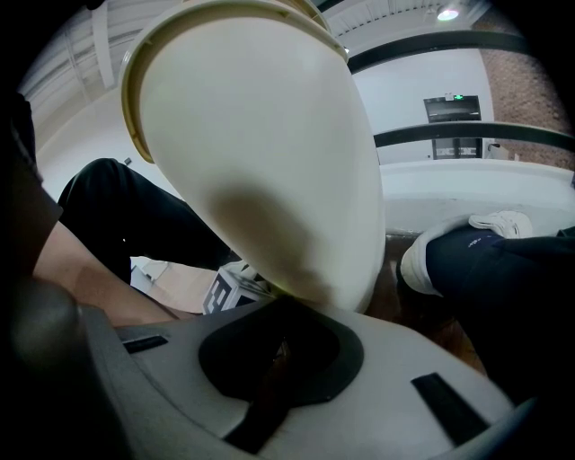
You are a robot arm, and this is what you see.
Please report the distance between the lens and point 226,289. It's 12.6cm away.
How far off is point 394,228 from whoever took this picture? Roughly 29.4cm from the viewpoint.
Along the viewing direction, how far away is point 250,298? It's 12.3cm away.
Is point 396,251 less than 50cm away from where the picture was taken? Yes
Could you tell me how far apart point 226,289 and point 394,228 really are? That's roughly 38.3cm.
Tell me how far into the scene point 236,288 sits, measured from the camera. About 11.8cm.
